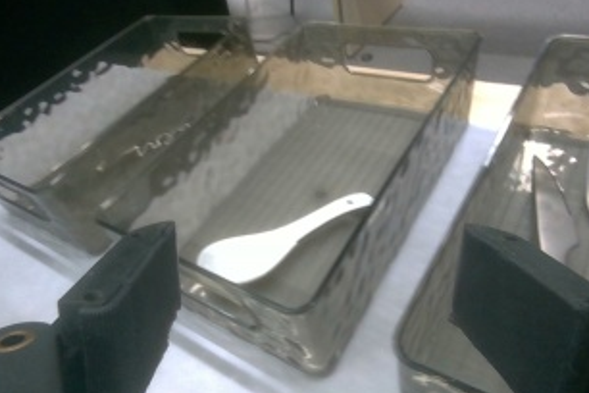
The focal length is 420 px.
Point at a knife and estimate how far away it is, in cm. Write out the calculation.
Position in the image: (555, 220)
Edge pixels: (536, 212), (566, 206)
Apparent size = √((566 - 536)² + (212 - 206)²) = 31 px
Physical size ≈ 2.0 cm
Depth = focal length × physical size / apparent size = 420 × 2.0 / 31 = 27.1 cm
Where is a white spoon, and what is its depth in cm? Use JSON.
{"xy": [241, 259], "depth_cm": 28.1}
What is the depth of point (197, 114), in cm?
38.5
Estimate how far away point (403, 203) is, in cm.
25.5
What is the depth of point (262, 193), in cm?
34.6
